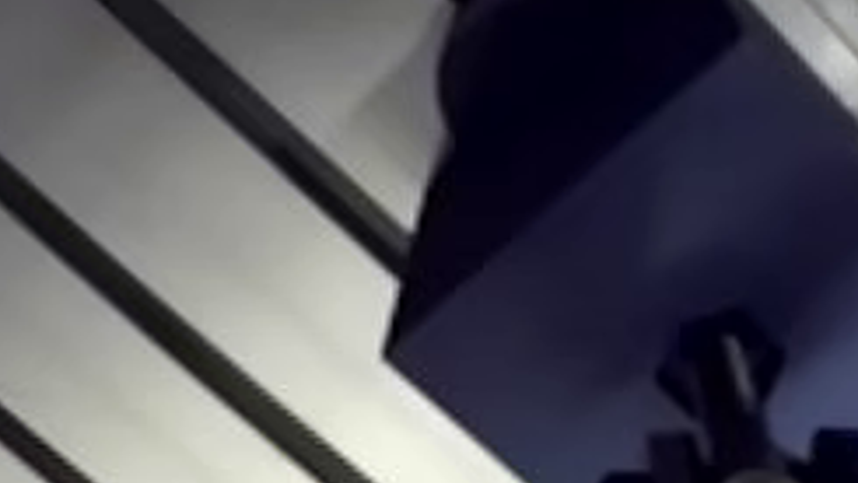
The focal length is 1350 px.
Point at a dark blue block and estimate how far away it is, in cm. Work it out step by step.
Pixel: (670, 190)
Edge pixels: (474, 428), (838, 110)
Span in pixels = √((838 - 474)² + (428 - 110)²) = 483 px
True span ≈ 7.4 cm
Depth = focal length × true span / span in pixels = 1350 × 7.4 / 483 = 20.7 cm
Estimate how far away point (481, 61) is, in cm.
24.4
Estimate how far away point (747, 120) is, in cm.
18.7
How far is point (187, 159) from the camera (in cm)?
26.8
